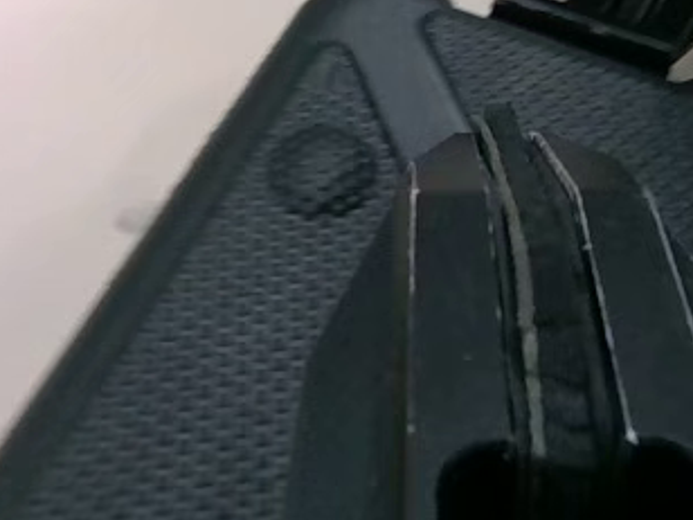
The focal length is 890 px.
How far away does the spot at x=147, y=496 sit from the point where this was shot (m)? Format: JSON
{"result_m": 0.092}
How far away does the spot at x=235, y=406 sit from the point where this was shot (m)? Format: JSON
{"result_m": 0.094}
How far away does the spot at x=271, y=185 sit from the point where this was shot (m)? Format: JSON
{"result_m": 0.106}
